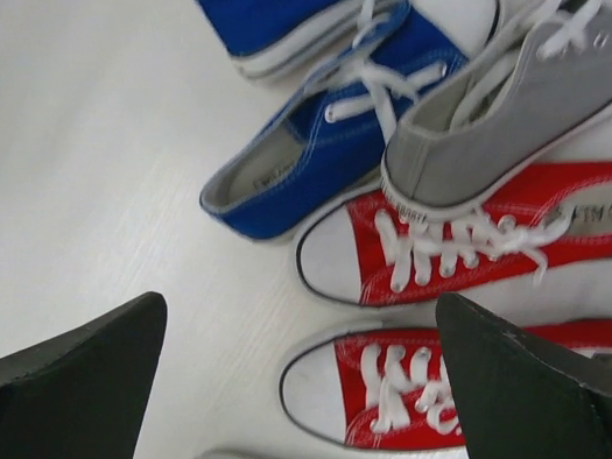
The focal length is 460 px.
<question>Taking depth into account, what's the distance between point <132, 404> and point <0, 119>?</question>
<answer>about 0.428 m</answer>
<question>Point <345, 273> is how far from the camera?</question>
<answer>about 0.303 m</answer>
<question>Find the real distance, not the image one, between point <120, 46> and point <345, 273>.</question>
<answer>about 0.296 m</answer>
